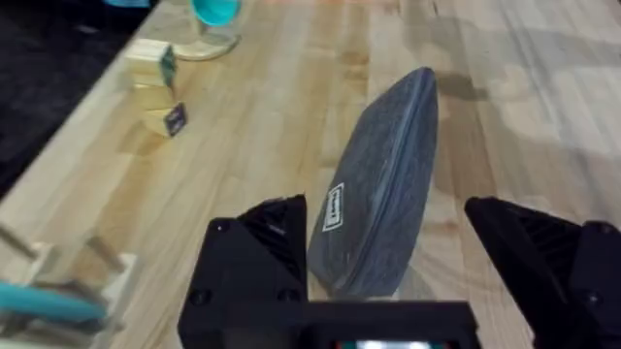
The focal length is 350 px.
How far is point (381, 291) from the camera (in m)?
0.27
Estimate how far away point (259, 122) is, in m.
0.39
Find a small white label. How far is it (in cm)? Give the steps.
Position in the image: (333, 219)
Endpoints: (332, 229), (338, 184)
Apparent span = sqrt((338 - 332)^2 + (229 - 184)^2) = 45 px
Physical span: about 3.7 cm
Distance from the camera = focal length * physical span / apparent span = 350 * 3.7 / 45 = 28.8 cm
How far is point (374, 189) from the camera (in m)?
0.24
